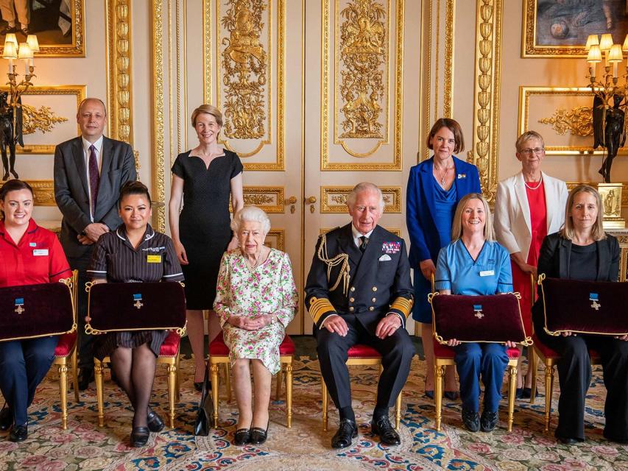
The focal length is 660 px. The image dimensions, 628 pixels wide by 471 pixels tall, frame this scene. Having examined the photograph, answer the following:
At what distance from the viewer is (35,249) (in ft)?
10.6

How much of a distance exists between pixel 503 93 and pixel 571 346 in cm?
237

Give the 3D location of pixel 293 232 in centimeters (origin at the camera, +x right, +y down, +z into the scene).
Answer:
(-16, -2, 495)

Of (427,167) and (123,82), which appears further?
(123,82)

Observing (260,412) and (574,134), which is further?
(574,134)

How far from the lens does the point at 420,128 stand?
4896 millimetres

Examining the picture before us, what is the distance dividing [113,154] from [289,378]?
1659 mm

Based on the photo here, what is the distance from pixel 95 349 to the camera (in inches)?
123

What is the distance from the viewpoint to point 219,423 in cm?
324

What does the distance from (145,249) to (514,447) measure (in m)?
1.98

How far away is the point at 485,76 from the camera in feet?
15.8

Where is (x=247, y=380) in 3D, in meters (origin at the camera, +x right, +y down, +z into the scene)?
(-0.31, 0.68, 3.06)

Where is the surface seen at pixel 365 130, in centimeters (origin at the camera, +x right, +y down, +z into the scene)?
(38, -78, 489)

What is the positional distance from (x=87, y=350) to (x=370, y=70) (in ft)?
9.10

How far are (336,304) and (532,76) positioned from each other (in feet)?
8.63

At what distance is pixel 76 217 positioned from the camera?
12.0 feet

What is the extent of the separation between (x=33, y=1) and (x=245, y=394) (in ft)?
11.2

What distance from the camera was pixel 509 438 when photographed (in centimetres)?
309

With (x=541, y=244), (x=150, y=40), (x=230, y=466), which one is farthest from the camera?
(x=150, y=40)

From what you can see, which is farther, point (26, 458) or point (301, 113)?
point (301, 113)

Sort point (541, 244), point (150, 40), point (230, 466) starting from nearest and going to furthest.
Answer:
point (230, 466) → point (541, 244) → point (150, 40)

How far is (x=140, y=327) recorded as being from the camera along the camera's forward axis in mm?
3045

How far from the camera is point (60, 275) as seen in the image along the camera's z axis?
330 cm
